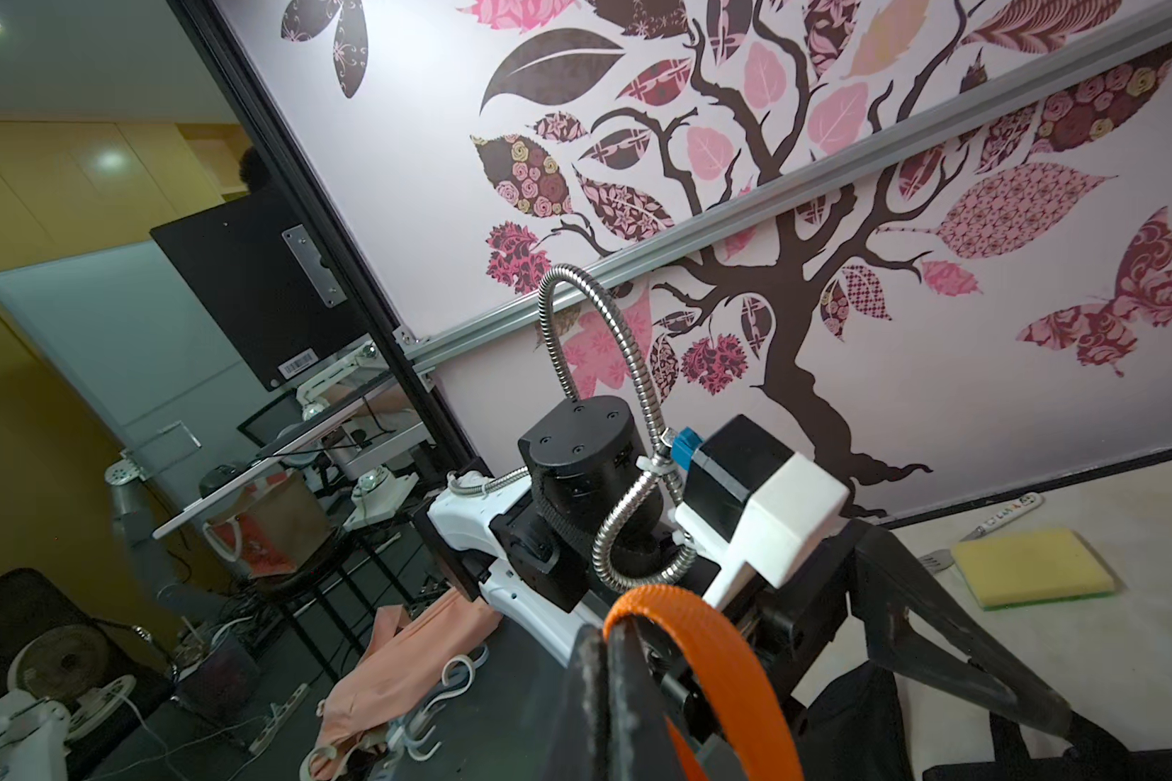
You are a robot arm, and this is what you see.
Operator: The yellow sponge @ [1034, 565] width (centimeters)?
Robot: 7.1 centimeters.
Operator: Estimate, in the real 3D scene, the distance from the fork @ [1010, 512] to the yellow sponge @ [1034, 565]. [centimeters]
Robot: 8.6 centimeters.
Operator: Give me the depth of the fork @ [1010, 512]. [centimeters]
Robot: 58.0 centimeters.
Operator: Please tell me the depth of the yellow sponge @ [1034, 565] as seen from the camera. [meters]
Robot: 0.509 meters.
